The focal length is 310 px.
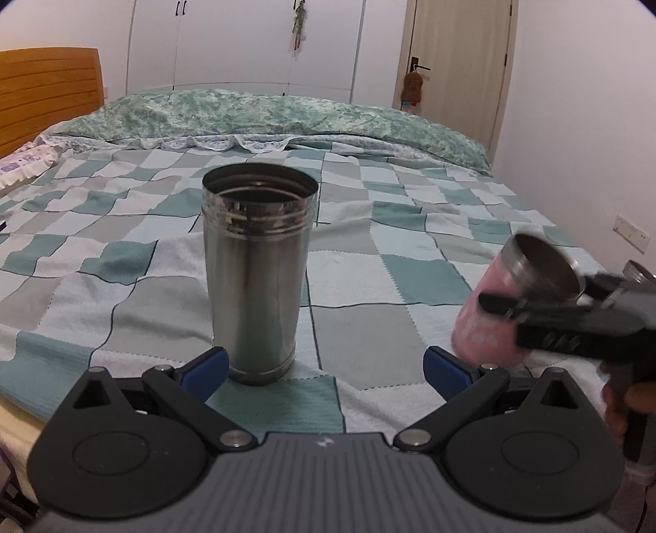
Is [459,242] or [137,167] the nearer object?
[459,242]

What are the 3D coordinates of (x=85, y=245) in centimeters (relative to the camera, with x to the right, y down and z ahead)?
(-33.1, -4.0, 32.3)

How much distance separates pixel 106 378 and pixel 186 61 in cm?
239.0

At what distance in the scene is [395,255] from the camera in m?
0.407

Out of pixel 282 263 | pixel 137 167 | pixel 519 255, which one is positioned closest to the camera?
pixel 282 263

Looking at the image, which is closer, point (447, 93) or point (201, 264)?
point (201, 264)

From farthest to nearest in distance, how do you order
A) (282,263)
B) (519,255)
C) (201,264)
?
(201,264)
(519,255)
(282,263)

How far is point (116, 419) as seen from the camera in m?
0.057

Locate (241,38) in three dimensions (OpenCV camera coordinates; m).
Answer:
(-0.590, -1.622, 1.590)

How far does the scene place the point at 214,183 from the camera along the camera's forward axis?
154 mm

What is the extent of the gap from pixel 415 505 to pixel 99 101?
2.218 metres

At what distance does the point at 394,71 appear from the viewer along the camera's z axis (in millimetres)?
1788

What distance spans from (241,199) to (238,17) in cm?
227.2

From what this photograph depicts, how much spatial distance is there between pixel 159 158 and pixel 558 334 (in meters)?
0.902

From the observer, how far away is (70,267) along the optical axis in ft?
0.901

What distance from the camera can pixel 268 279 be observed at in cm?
16.2

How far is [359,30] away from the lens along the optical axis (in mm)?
1612

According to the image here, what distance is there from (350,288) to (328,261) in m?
0.057

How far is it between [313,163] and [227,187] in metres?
0.644

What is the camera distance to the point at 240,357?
197 mm

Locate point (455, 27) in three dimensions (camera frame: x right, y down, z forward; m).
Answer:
(0.951, -1.831, 1.566)

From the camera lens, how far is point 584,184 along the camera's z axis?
4.208ft

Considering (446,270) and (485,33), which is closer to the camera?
(446,270)
